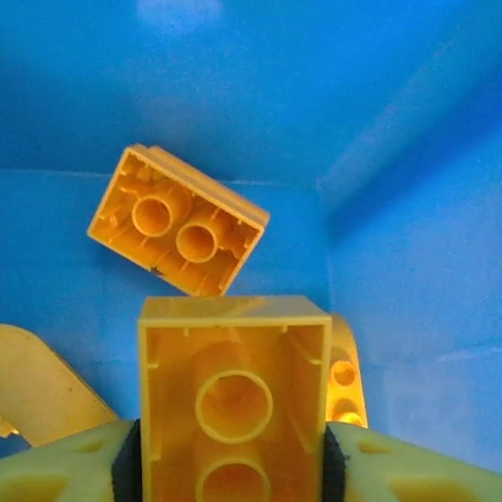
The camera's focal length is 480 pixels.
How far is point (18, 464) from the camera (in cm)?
7.1
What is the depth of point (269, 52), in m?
0.12
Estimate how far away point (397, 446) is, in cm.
7.7
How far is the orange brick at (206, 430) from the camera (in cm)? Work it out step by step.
Real size ≈ 3.0 cm
Edge pixels: (142, 430), (322, 430)
Size in pixels = 322 − 142 = 180 px
Distance = focal length × real size / size in pixels = 480 × 3.0 / 180 = 8.0 cm
